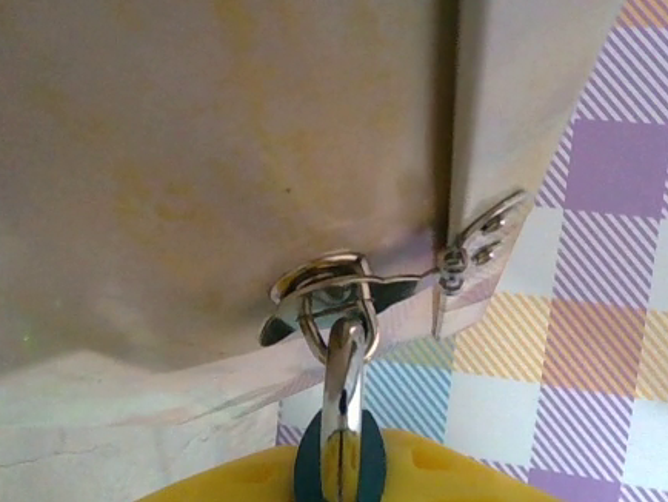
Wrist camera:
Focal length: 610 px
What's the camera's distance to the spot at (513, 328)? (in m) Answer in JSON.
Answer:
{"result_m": 0.610}
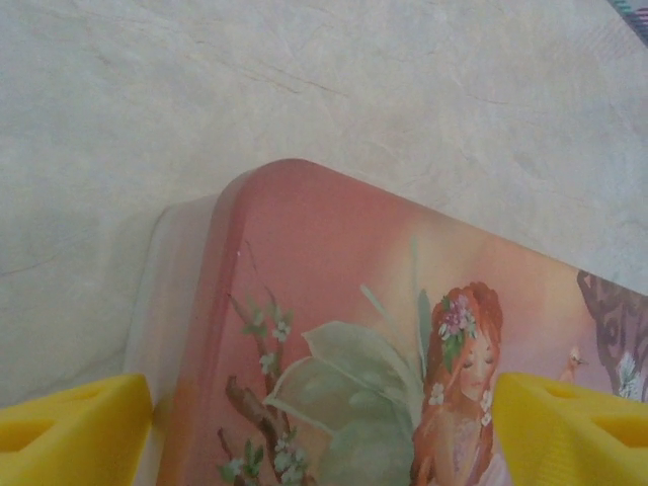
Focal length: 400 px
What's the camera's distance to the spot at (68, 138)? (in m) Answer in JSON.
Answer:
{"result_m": 0.129}
